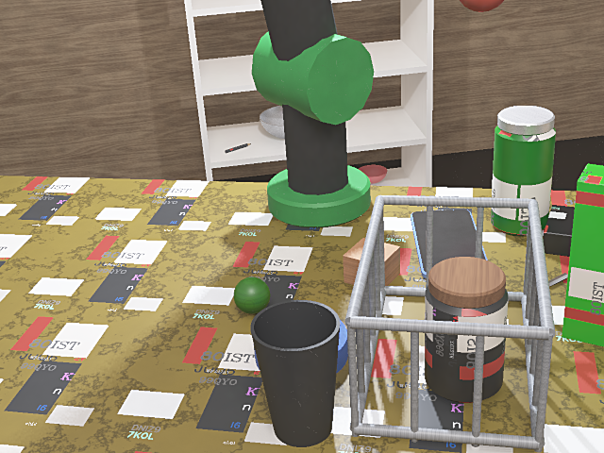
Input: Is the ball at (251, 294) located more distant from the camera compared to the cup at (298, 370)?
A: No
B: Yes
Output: B
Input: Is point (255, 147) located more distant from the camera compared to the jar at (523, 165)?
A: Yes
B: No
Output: A
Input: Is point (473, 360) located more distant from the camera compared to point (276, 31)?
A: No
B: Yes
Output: A
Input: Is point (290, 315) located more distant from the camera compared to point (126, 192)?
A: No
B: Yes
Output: A
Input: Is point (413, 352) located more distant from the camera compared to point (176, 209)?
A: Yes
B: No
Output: B
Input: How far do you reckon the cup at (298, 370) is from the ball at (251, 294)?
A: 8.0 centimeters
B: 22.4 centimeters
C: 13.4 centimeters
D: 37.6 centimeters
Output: B
